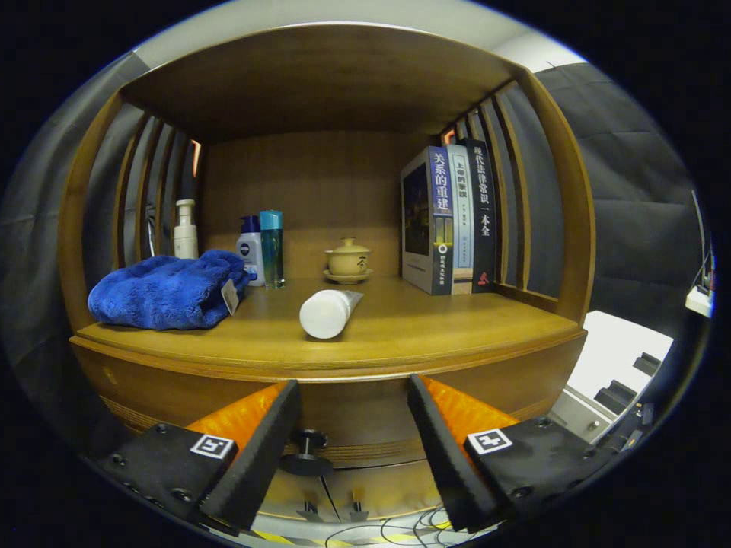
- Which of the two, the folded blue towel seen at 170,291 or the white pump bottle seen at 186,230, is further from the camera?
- The white pump bottle.
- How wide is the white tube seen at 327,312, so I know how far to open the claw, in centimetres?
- 3.6 centimetres.
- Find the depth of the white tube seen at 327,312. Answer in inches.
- 7.4 inches.
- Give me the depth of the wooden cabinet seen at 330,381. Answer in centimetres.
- 14.6 centimetres.
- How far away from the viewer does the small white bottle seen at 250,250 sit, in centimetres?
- 42.0 centimetres.
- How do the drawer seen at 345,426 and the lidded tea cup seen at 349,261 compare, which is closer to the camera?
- The drawer.
